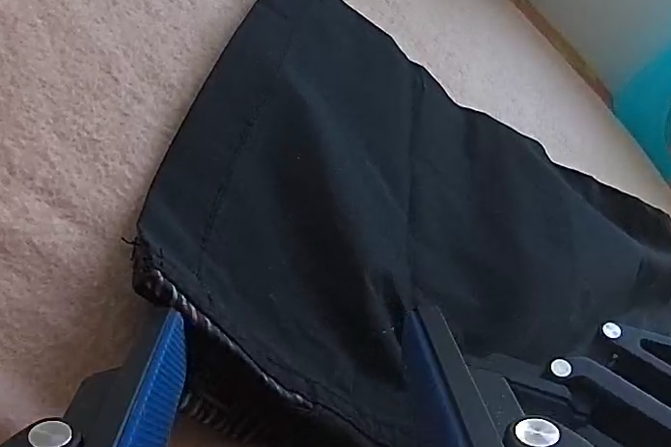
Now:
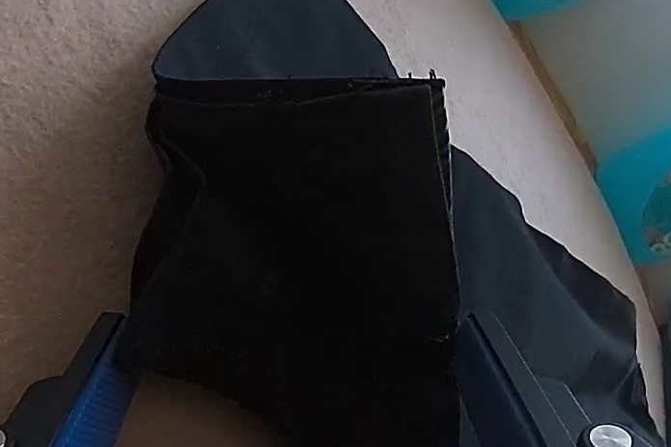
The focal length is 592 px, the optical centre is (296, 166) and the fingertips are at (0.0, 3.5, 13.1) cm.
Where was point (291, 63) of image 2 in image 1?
[318, 70]
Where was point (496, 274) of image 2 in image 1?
[535, 213]
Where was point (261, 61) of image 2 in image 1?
[294, 72]
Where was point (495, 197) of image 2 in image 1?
[520, 147]
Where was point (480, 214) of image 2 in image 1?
[510, 165]
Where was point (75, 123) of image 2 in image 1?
[157, 158]
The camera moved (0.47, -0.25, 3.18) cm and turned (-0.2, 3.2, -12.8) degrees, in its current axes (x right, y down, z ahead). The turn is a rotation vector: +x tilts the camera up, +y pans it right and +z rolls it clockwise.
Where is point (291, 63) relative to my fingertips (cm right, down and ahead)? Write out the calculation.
In image 1: (318, 70)
Lens distortion: too large to triangulate
Depth ≈ 19.4 cm
Right of the camera = (x − centre x) × depth ÷ focal length = (291 − 296) × 19.4 ÷ 592 = -0.2 cm
Down from the camera = (y − centre y) × depth ÷ focal length = (63 − 166) × 19.4 ÷ 592 = -3.4 cm
Offset = (right, down, depth) − fingertips = (-0.2, -3.4, 19.4) − (0.0, 3.5, 13.1) = (-0.2, -6.9, 6.3) cm
Between the fingers? no
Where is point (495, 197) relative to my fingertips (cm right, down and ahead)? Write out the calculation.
In image 1: (520, 147)
Lens distortion: too large to triangulate
Depth ≈ 25.7 cm
Right of the camera ≈ 9.0 cm
Down from the camera ≈ 1.4 cm
Offset = (right, down, depth) − fingertips = (9.0, 1.4, 25.7) − (0.0, 3.5, 13.1) = (9.0, -2.1, 12.6) cm
Between the fingers? no
